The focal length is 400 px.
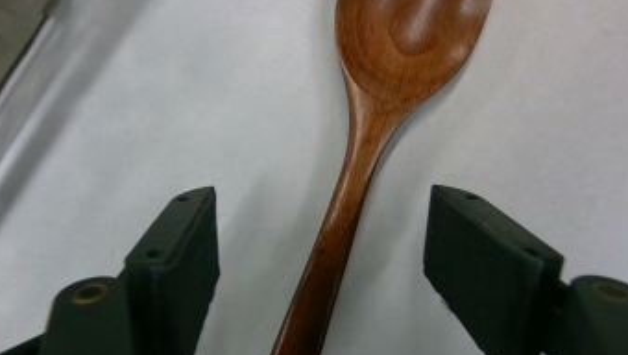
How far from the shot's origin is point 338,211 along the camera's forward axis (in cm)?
11.4

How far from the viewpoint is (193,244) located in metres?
0.073

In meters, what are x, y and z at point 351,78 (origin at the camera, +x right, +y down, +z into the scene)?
(0.010, -0.028, 0.114)

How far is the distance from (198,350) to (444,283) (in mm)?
76

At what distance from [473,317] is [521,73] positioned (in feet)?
0.263

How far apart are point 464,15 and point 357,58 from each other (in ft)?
0.100

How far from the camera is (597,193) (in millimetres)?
125

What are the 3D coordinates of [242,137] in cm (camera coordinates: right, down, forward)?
(-2.2, -1.2, 12.2)

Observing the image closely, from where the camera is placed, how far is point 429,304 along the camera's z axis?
0.400ft

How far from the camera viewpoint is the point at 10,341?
0.118 meters

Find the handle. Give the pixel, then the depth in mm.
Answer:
[333, 243], 115 mm

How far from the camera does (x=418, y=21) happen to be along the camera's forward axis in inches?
4.31

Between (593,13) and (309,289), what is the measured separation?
11.9 centimetres

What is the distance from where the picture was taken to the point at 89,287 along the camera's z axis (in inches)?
2.37

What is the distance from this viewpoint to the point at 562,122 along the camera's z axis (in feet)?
0.410
